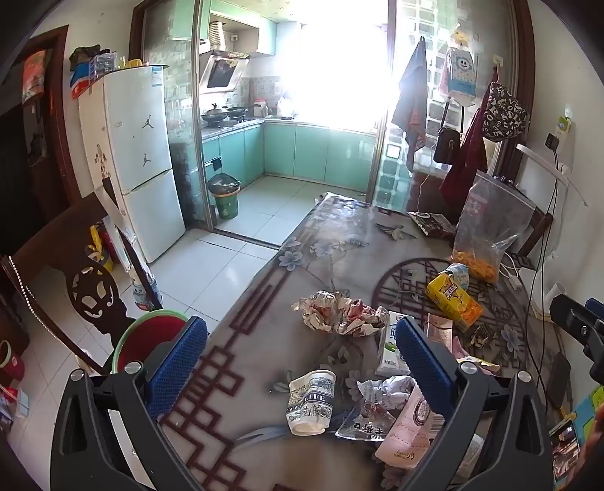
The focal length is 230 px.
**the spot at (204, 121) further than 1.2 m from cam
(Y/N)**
Y

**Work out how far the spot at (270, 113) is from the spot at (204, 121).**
Best guess: 1.08 m.

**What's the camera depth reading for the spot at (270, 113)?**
2.79 m, roughly.

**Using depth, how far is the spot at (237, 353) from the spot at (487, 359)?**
Roughly 0.48 m in a straight line.

